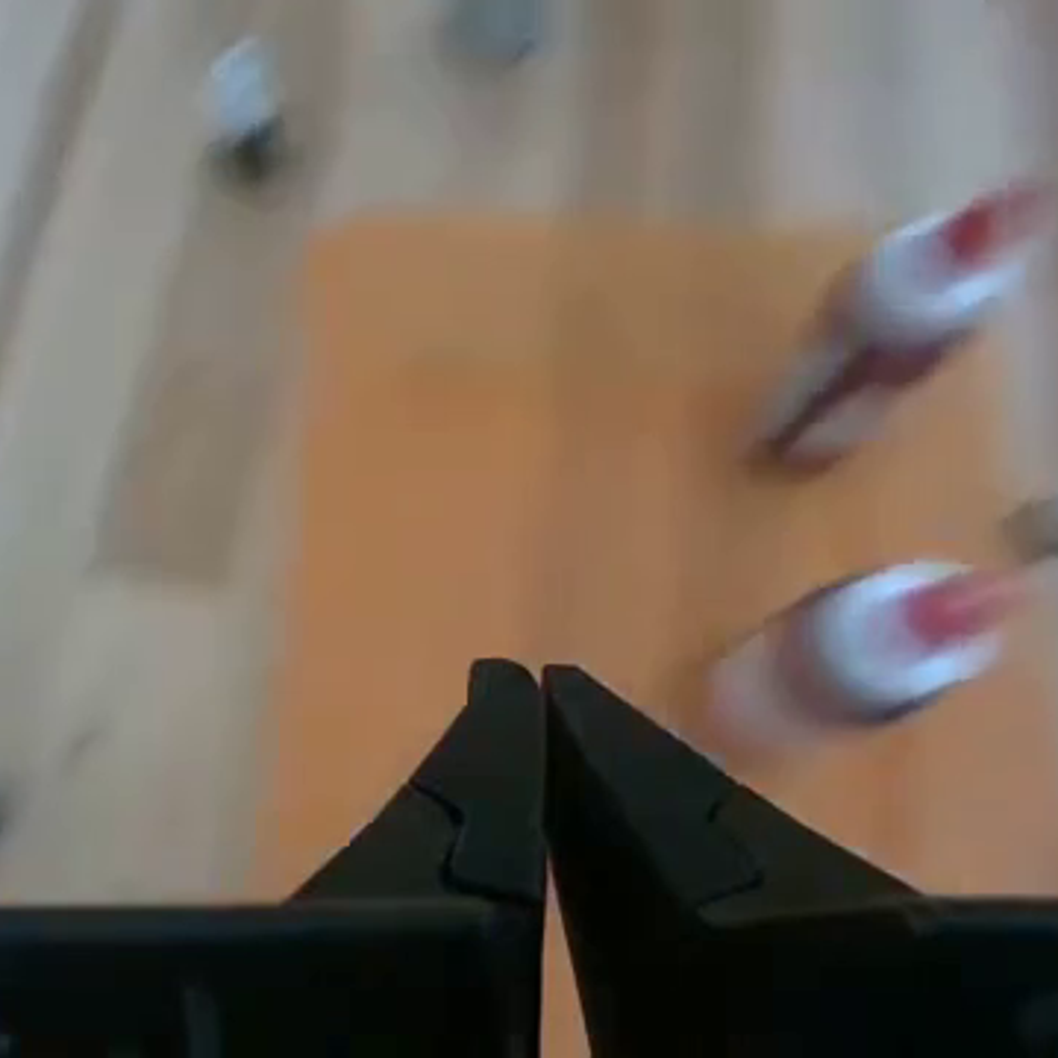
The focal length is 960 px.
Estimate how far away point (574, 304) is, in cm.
33.3
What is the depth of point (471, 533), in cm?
30.3
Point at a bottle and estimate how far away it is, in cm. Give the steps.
Location: (918, 295)
Opposite edges: (853, 270), (942, 359)
Apparent size = sqrt((942 - 853)**2 + (359 - 270)**2) = 126 px
Real size ~ 3.1 cm
Distance from the camera = focal length * real size / apparent size = 960 * 3.1 / 126 = 23.6 cm
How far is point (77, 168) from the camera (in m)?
0.34
